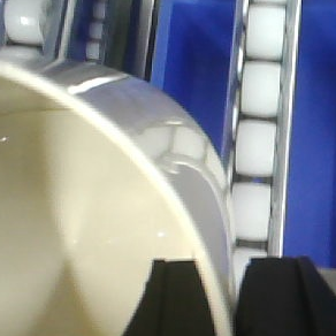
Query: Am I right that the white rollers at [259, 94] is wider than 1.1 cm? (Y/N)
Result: Y
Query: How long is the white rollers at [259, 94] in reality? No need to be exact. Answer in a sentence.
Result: I'd guess 3 cm.
